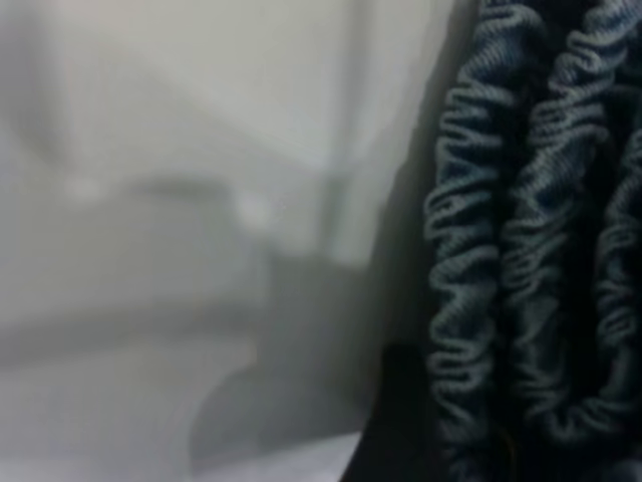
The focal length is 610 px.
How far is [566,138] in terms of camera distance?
120mm

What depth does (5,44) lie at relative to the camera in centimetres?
8.1

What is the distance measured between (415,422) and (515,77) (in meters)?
0.070

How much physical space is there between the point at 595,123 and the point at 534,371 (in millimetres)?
49

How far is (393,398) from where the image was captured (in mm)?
104

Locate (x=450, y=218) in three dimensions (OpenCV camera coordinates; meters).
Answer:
(0.024, -0.006, 0.122)

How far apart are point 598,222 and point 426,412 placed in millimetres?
54

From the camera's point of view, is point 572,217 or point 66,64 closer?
point 66,64

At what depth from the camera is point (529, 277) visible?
0.121 metres

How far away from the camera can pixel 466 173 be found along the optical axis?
123mm

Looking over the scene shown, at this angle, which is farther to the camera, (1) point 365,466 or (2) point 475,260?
(2) point 475,260

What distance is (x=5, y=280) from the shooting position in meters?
0.088

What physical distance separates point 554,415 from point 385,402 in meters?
0.037

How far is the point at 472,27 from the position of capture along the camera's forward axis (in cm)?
12.5

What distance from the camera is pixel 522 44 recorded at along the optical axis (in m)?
0.122

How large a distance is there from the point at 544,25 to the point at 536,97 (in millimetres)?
14

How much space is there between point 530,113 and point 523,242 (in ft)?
0.085

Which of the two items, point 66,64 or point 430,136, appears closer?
point 66,64

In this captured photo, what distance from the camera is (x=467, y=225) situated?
0.122 m

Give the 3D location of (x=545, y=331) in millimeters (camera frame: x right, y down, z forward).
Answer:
(42, 16, 119)

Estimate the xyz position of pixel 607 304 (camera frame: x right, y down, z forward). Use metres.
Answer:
(0.054, 0.011, 0.119)
